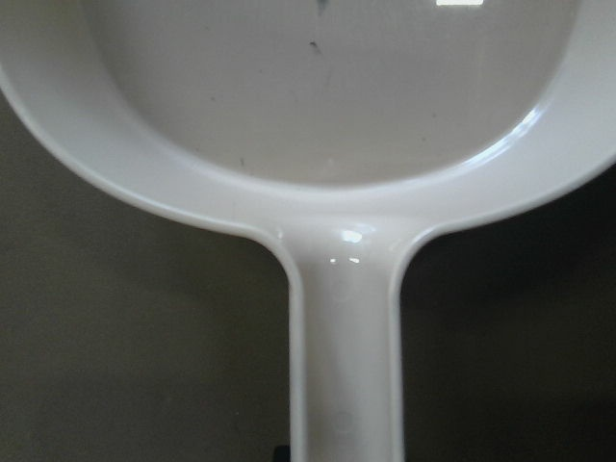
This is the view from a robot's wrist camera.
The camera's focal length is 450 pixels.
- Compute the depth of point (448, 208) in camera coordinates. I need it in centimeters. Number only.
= 16.8
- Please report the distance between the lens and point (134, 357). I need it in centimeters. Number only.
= 18.9
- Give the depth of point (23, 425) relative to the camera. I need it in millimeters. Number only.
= 192
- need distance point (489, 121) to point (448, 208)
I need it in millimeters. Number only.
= 46
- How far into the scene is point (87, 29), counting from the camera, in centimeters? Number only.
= 17.6
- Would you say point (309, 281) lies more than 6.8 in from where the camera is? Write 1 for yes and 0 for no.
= 0
